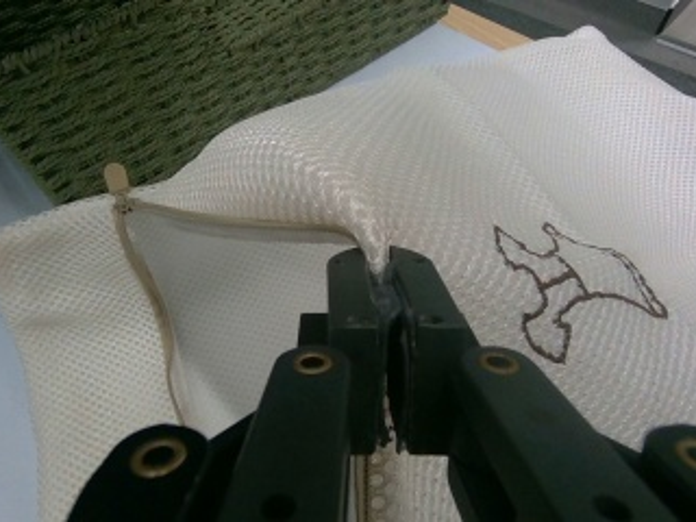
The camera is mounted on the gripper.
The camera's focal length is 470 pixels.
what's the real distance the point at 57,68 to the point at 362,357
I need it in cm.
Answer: 26.0
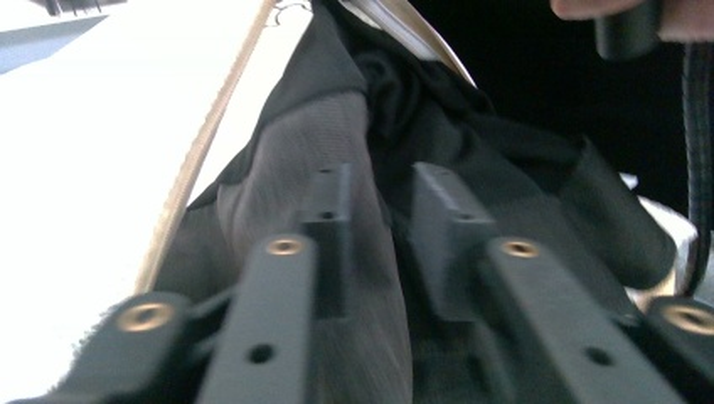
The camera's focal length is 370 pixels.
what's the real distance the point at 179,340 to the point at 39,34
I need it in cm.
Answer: 190.5
